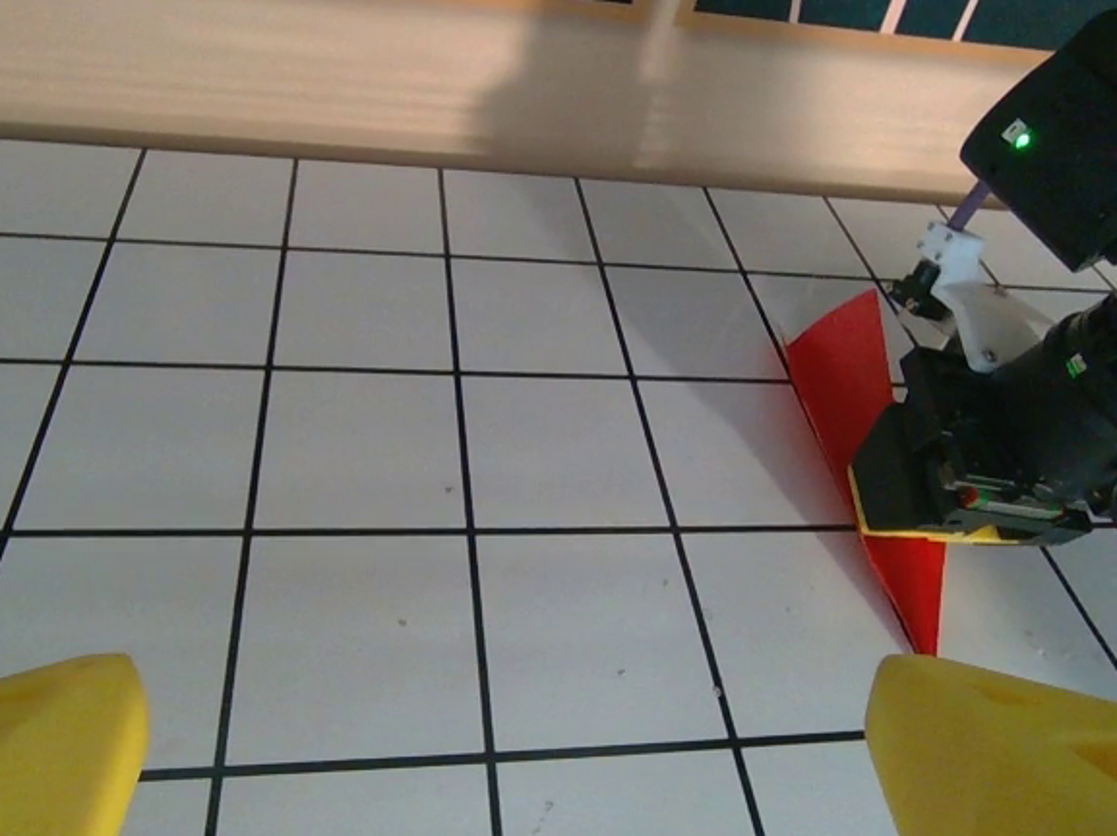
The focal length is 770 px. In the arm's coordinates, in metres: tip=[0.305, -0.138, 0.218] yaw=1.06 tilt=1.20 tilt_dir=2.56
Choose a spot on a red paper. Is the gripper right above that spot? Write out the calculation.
Red paper: pixel (839, 366)
Where the gripper would land: below the picture
Error right in the picture ≈ 0.215 m
Error up in the picture ≈ 0.260 m
Picture right, in the arm's axes = (cos(yaw), sin(yaw)) = (cos(1.06), sin(1.06)) = (0.489, 0.872)
Picture up, in the arm's axes = (-sin(yaw), cos(yaw)) = (-0.872, 0.489)
Move = error right × picture right + error up × picture up = 0.215 × (0.489, 0.872) + 0.260 × (-0.872, 0.489) = (-0.122, 0.315) m
New position = tip + move = (0.305, -0.138) + (-0.122, 0.315) = (0.183, 0.177) m
Distance to move = √((-0.122)² + 0.315²) = 0.338 m
Lined up (within 0.02 m)? 0.338 ≥ 0.02, so no
